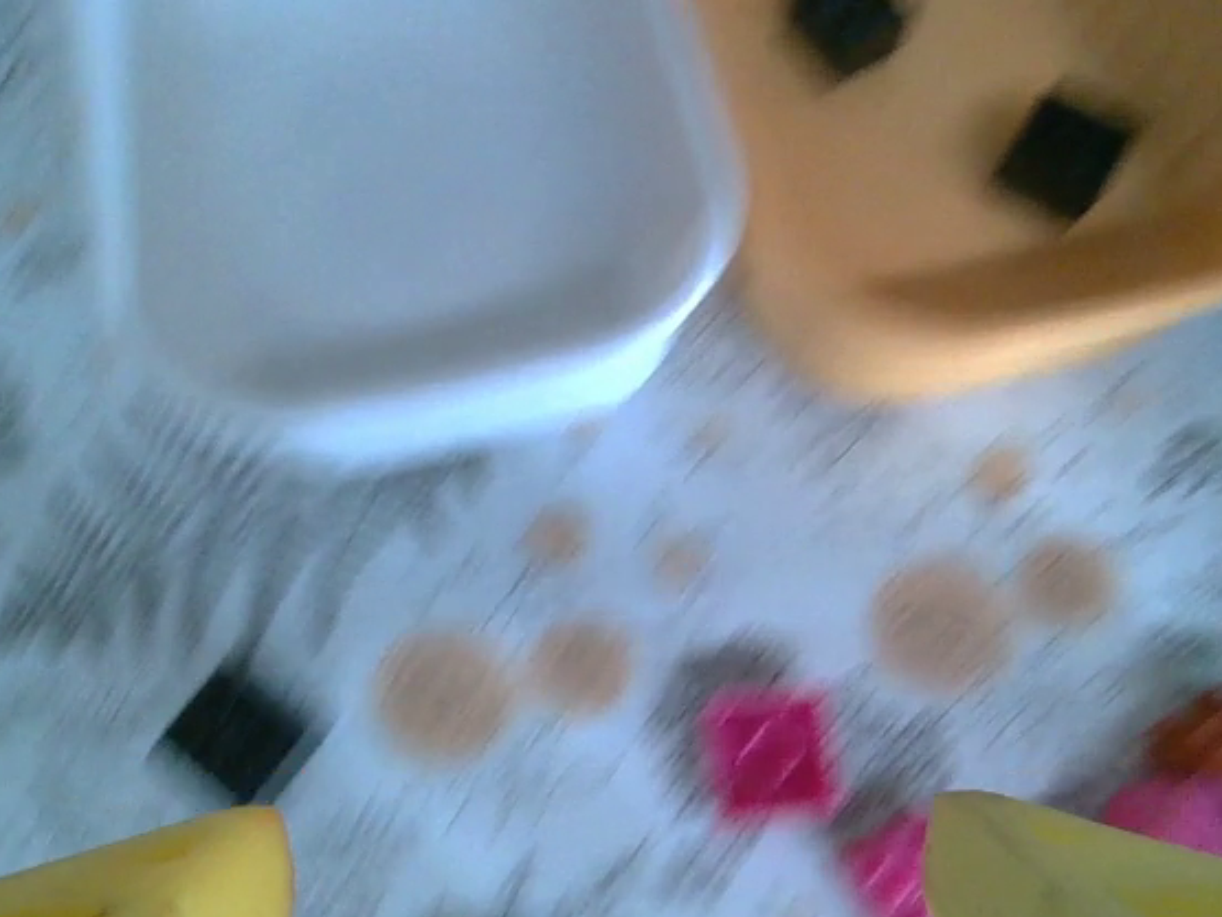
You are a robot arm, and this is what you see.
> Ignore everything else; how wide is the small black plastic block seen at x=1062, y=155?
Roughly 3 cm.
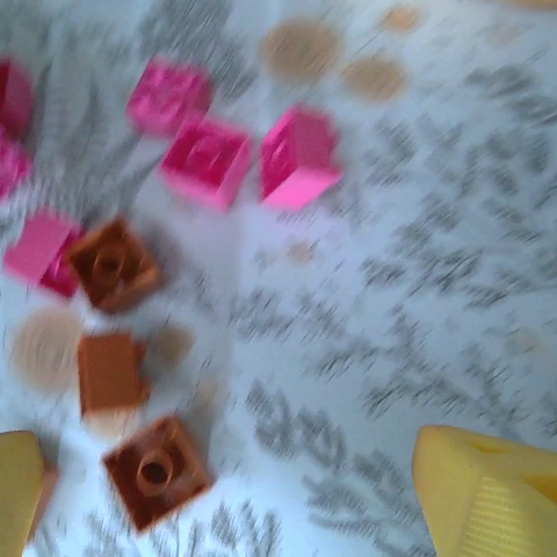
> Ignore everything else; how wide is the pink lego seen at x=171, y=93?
Roughly 4 cm.
